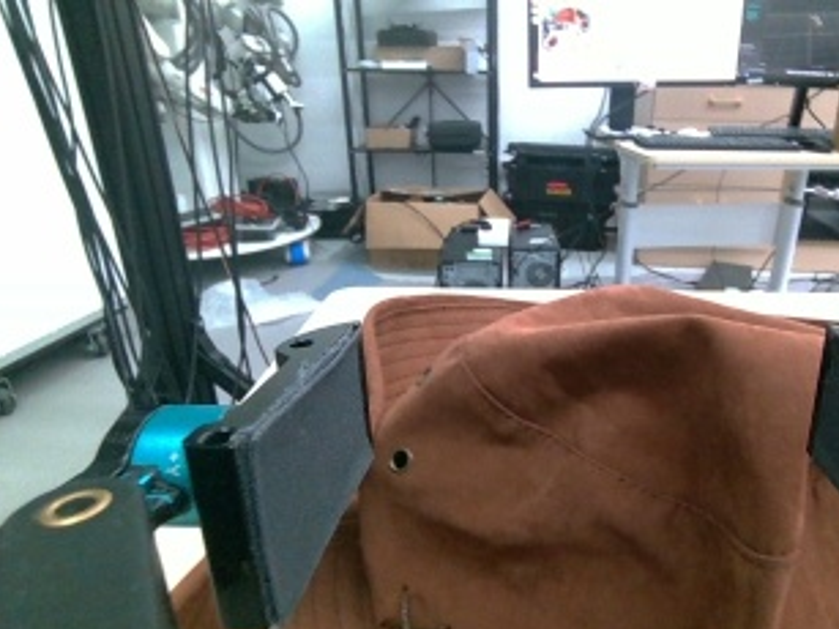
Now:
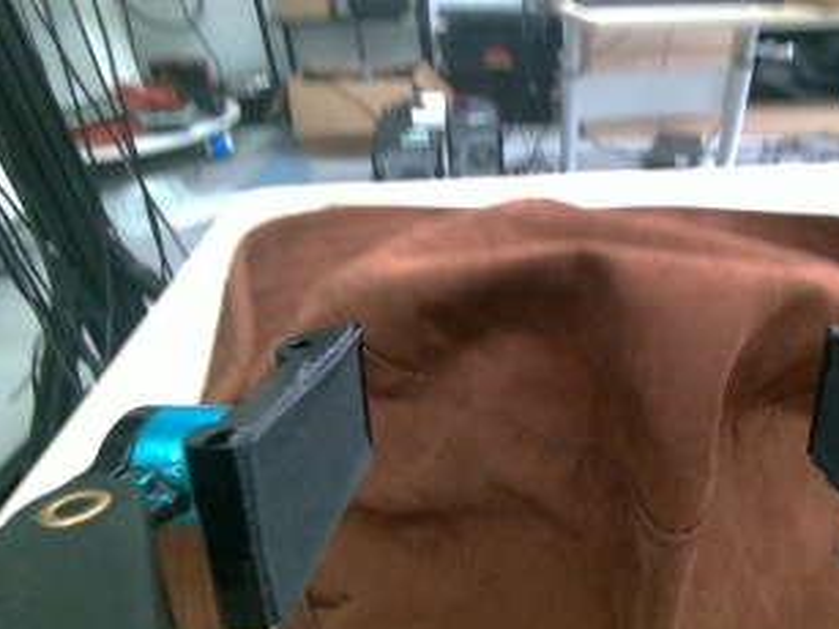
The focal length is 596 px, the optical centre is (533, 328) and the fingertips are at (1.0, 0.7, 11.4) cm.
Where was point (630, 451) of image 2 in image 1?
[724, 492]
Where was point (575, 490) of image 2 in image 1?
[670, 534]
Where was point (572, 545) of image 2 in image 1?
[664, 587]
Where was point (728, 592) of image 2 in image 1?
out of view
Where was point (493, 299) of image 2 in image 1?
[608, 358]
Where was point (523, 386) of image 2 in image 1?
[627, 436]
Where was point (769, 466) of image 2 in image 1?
out of view
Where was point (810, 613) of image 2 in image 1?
out of view
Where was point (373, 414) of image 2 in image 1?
[488, 456]
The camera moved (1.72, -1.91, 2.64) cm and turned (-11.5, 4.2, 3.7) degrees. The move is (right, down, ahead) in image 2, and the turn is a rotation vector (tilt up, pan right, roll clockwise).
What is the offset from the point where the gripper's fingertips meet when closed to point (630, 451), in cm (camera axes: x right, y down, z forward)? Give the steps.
In image 1: (724, 492)
Lens distortion: small
With the camera's turn undone = (724, 492) rotated by (11.5, -4.2, -3.7) degrees = (677, 356)
Disparity in y = 356 - 451 = -95 px
Pixels from centre = 356 - 328 = 28 px
Depth = (focal length * move down - pixels from centre * move ahead) / disparity = (596 * (-1.91) - 28 * 2.64) / (-95) = (-1138.36 - 73.92) / (-95) = -1212.28 / (-95) = 12.8 cm
Right of the camera = (x - centre x) * depth / focal length = (630 - 533) * 12.8 / 596 = 2.1 cm
Down from the camera = (y - centre y) * depth / focal length = (451 - 328) * 12.8 / 596 = 2.6 cm
Offset = (right, down, depth) - fingertips = (2.1, 2.6, 12.8) - (1.0, 0.7, 11.4) = (1.1, 1.9, 1.4) cm
If I closed now, would that point be between the fingertips? no
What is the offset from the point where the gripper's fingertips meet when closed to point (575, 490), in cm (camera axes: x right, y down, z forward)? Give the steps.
In image 1: (670, 534)
Lens distortion: small
With the camera's turn undone = (670, 534) rotated by (11.5, -4.2, -3.7) degrees = (628, 398)
Disparity in y = 398 - 490 = -92 px
Pixels from centre = 398 - 328 = 70 px
Depth = (focal length * move down - pixels from centre * move ahead) / disparity = (596 * (-1.91) - 70 * 2.64) / (-92) = (-1138.36 - 184.8) / (-92) = -1323.16 / (-92) = 14.4 cm
Right of the camera = (x - centre x) * depth / focal length = (575 - 533) * 14.4 / 596 = 1.0 cm
Down from the camera = (y - centre y) * depth / focal length = (490 - 328) * 14.4 / 596 = 3.9 cm
Offset = (right, down, depth) - fingertips = (1.0, 3.9, 14.4) - (1.0, 0.7, 11.4) = (0.0, 3.2, 3.0) cm
If I closed now, would that point be between the fingertips? no
